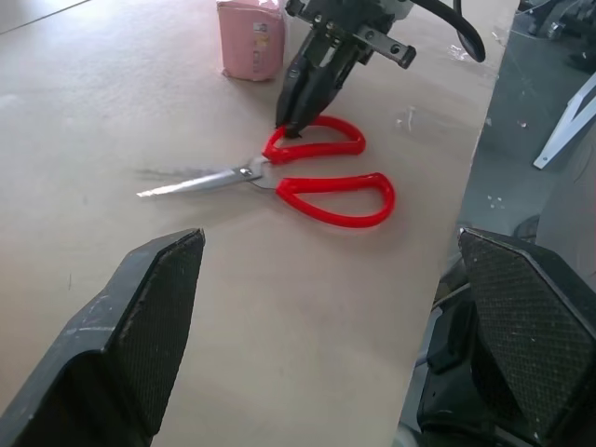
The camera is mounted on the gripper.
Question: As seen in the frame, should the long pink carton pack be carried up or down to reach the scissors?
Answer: down

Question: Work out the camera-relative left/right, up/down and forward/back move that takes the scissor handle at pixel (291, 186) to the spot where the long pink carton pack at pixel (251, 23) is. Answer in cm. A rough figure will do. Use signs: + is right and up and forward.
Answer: -3, +12, +3

